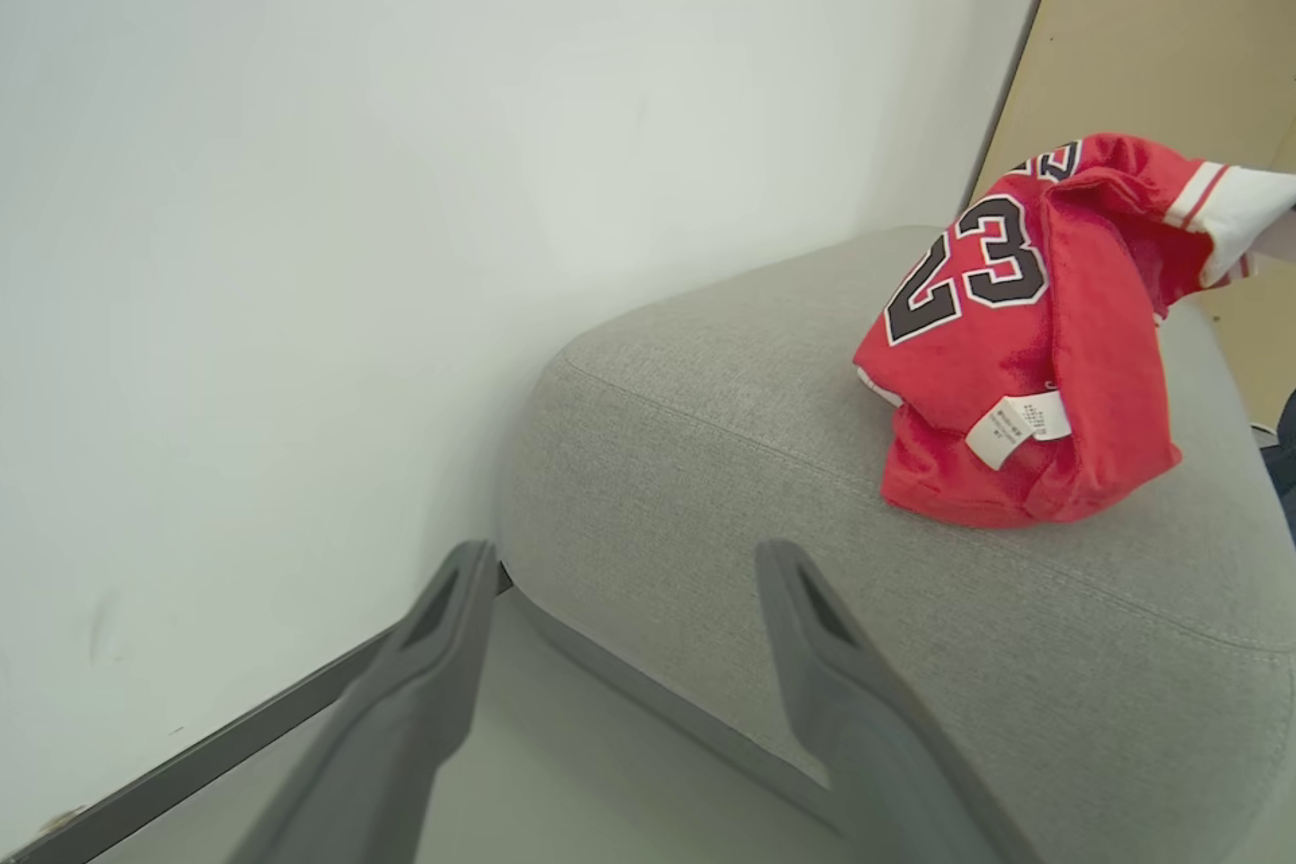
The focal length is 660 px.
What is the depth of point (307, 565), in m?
0.508
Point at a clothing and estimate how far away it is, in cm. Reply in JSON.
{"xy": [1031, 337], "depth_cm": 34.1}
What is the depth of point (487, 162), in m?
0.475
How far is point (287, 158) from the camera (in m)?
0.368
